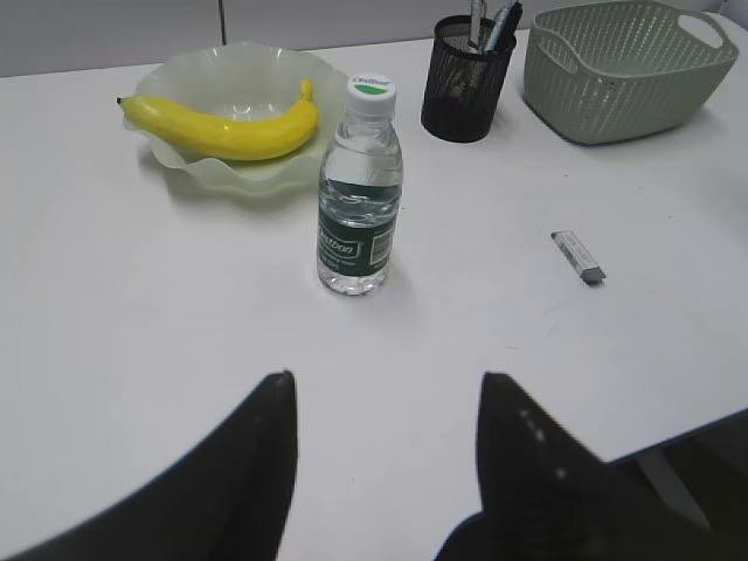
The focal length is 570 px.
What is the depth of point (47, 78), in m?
0.620
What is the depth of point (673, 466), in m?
1.064
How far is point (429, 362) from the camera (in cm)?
41.8
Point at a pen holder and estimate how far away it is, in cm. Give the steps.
Pixel: (465, 81)
Endpoints: (429, 69), (499, 91)
Size in pixels = √((499 − 429)² + (91 − 69)²) = 73 px
Real size ≈ 7.4 cm
Depth = focal length × real size / size in pixels = 570 × 7.4 / 73 = 57.8 cm
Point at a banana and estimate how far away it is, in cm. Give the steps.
Pixel: (203, 133)
Endpoints: (152, 132), (318, 116)
Size in pixels = √((318 − 152)² + (132 − 116)²) = 167 px
Real size ≈ 15.6 cm
Depth = focal length × real size / size in pixels = 570 × 15.6 / 167 = 53.2 cm
